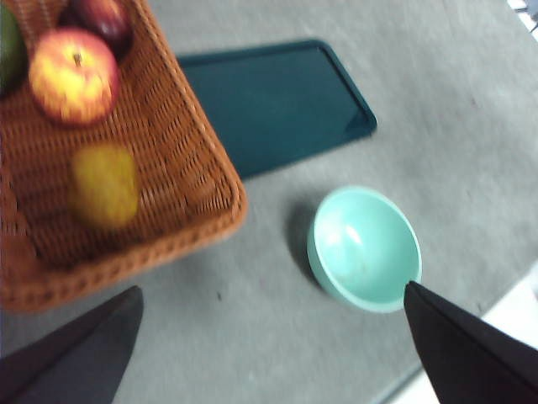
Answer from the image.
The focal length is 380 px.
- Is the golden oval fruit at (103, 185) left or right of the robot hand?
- left
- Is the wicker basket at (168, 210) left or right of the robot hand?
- left
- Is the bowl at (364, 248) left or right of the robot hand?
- right
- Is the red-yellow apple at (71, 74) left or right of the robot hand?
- left
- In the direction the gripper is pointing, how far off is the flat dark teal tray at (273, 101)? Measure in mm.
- approx. 380 mm
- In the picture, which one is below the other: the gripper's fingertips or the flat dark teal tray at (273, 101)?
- the gripper's fingertips
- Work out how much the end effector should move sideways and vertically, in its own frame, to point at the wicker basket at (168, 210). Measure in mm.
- left: 100 mm, down: 61 mm
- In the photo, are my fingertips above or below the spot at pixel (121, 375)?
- above
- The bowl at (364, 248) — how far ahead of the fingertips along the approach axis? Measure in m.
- approx. 0.280 m
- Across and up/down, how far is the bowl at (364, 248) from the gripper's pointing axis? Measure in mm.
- right: 99 mm, down: 129 mm
